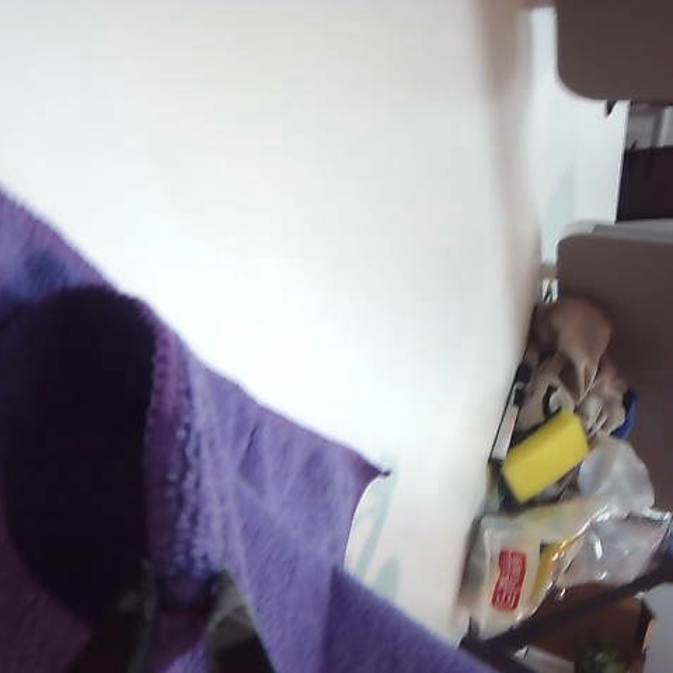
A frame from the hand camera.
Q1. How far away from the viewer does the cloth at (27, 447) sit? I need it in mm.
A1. 139 millimeters

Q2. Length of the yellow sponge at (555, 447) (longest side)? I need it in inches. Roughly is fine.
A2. 4 inches

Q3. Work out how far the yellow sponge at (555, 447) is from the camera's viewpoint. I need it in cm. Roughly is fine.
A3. 75 centimeters

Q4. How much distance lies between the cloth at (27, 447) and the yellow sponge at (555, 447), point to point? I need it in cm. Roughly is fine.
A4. 75 centimeters

